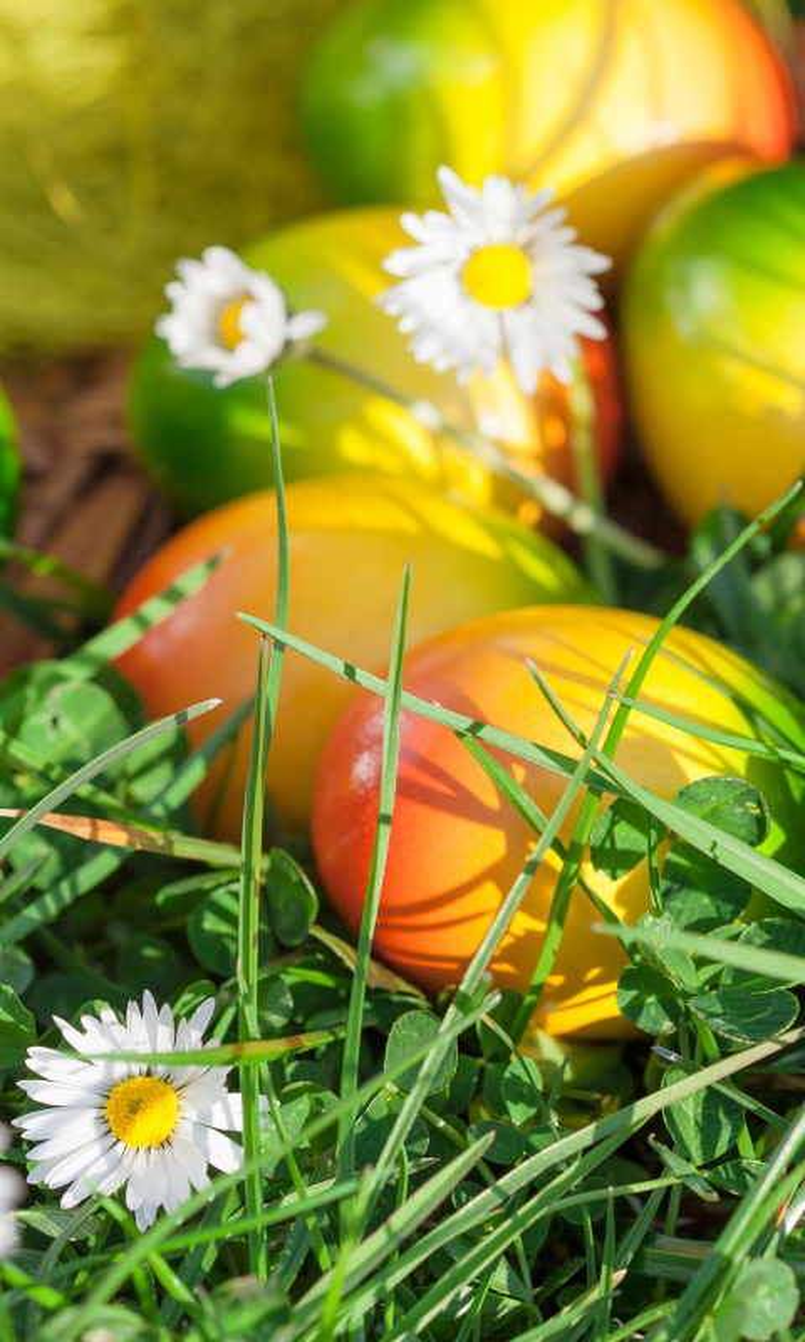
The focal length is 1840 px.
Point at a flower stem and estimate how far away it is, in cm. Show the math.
Location: (503, 467)
Edge pixels: (309, 346), (661, 564)
Apparent size = √((661 − 309)² + (564 − 346)²) = 414 px
Actual size ≈ 4.4 cm
Distance from the camera = focal length × actual size ÷ apparent size = 1840 × 4.4 ÷ 414 = 19.6 cm
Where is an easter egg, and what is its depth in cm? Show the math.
Location: (346, 408)
Edge pixels: (135, 384), (618, 401)
Apparent size = √((618 − 135)² + (401 − 384)²) = 483 px
Actual size ≈ 5.6 cm
Distance from the camera = focal length × actual size ÷ apparent size = 1840 × 5.6 ÷ 483 = 21.3 cm
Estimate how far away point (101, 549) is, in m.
0.234
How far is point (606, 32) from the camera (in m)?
0.224
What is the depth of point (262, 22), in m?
0.266
